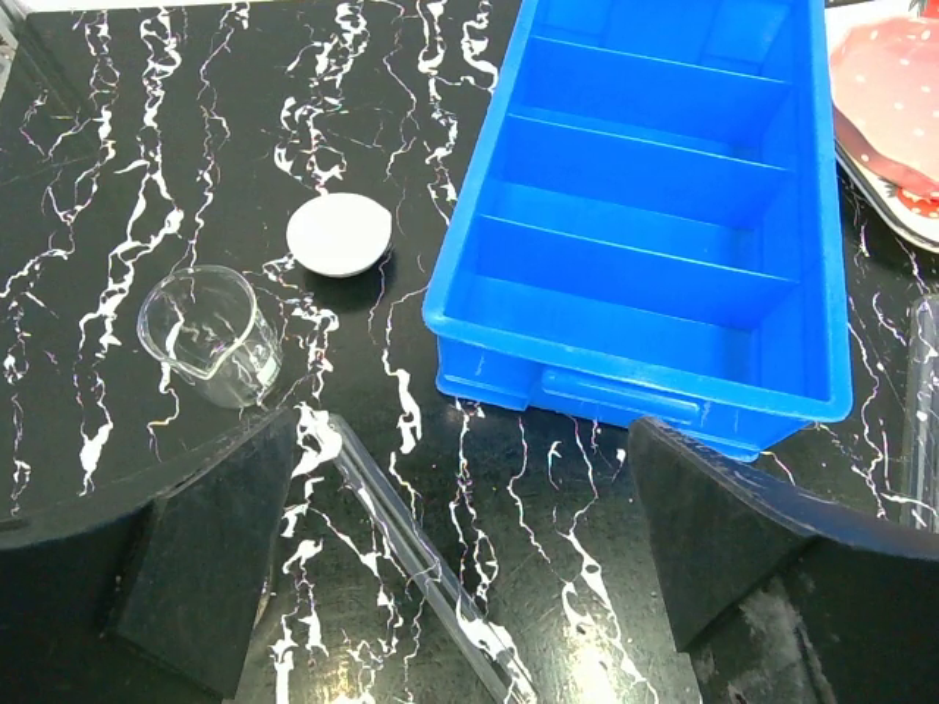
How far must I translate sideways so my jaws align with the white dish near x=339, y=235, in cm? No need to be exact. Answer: 9 centimetres to the left
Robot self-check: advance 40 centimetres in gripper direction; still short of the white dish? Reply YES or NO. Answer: NO
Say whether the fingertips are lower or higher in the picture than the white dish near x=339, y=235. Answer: lower
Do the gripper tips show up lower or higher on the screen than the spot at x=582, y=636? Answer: higher
